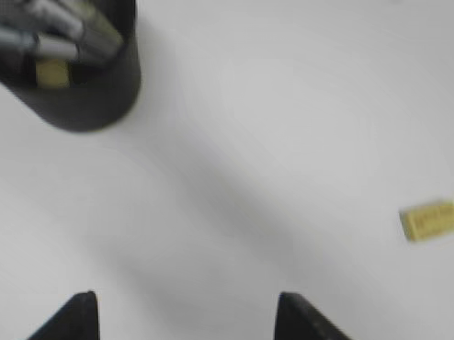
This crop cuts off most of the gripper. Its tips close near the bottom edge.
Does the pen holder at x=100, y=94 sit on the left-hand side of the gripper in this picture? Yes.
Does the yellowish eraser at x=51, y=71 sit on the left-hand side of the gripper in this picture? Yes.
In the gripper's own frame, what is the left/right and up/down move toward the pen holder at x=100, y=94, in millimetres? The alignment correction needed for the pen holder at x=100, y=94 in the end effector's frame is 43 millimetres to the left and 44 millimetres up.
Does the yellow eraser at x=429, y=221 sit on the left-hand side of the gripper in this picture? No.
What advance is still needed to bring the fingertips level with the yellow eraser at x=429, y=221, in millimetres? I'd say 171 millimetres.
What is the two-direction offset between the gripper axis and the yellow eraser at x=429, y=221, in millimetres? Move 159 millimetres to the right and 39 millimetres down.
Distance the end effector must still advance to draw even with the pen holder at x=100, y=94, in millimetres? 145 millimetres from the fingertips.
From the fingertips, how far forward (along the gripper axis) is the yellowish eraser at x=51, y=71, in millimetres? 181 millimetres from the fingertips.
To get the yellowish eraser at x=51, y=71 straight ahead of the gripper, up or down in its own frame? Shift up.
